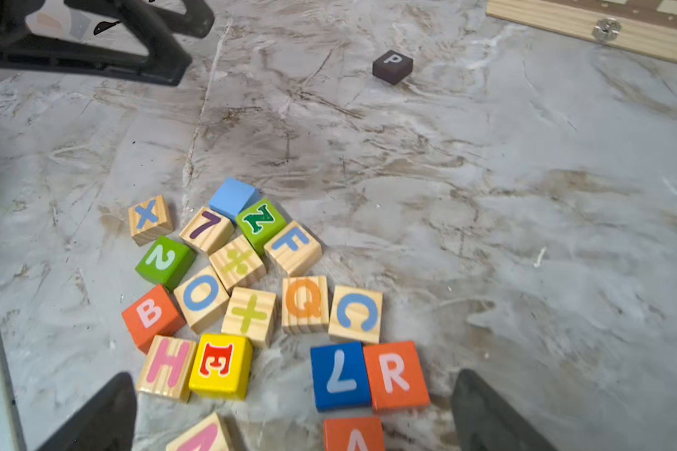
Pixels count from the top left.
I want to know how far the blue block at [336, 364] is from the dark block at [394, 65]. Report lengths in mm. 276 millimetres
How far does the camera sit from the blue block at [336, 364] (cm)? 20.1 centimetres
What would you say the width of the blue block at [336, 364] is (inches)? 1.2 inches
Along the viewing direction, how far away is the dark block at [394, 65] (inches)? 14.4 inches
